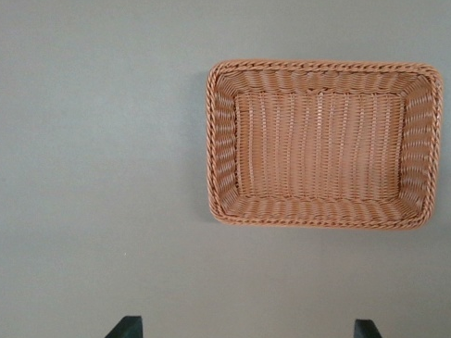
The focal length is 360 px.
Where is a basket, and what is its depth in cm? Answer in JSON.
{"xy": [319, 143], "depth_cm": 59.3}
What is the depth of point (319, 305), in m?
0.644
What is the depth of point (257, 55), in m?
0.575
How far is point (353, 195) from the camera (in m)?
0.607
